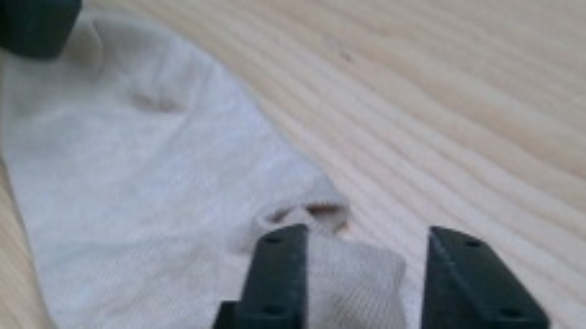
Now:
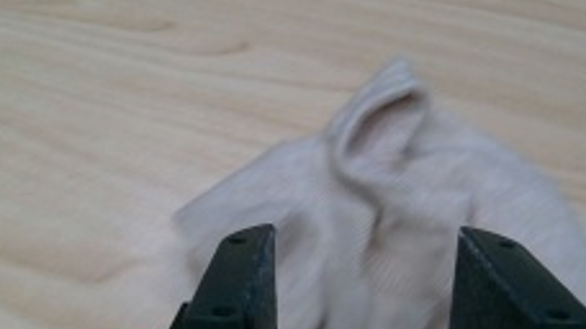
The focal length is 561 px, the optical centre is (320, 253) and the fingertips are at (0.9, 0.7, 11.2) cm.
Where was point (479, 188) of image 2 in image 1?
out of view
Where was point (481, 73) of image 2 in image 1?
out of view
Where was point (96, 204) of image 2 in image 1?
out of view
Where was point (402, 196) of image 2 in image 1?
out of view
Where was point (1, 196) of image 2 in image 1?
[577, 128]
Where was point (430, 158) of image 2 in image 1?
out of view
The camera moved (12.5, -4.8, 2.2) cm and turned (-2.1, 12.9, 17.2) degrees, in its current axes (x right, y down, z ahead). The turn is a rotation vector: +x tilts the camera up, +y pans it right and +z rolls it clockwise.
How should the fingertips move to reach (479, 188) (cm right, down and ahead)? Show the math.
In image 1: out of view, so can't triangulate
Depth by eye ≈ 16.4 cm
Right of the camera = (x - centre x) * depth / focal length = (479 - 320) * 16.4 / 561 = 4.6 cm
Down from the camera = (y - centre y) * depth / focal length = (188 - 253) * 16.4 / 561 = -1.9 cm
Offset = (right, down, depth) - fingertips = (4.6, -1.9, 16.4) - (0.9, 0.7, 11.2) = (3.7, -2.6, 5.2) cm
If I closed now, would that point be between the fingertips? no
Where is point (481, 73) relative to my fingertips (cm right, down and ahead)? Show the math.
In image 1: out of view, so can't triangulate
Depth by eye ≈ 20.0 cm
Right of the camera = (x - centre x) * depth / focal length = (481 - 320) * 20.0 / 561 = 5.7 cm
Down from the camera = (y - centre y) * depth / focal length = (73 - 253) * 20.0 / 561 = -6.4 cm
Offset = (right, down, depth) - fingertips = (5.7, -6.4, 20.0) - (0.9, 0.7, 11.2) = (4.8, -7.1, 8.8) cm
If I closed now, would that point be between the fingertips? no
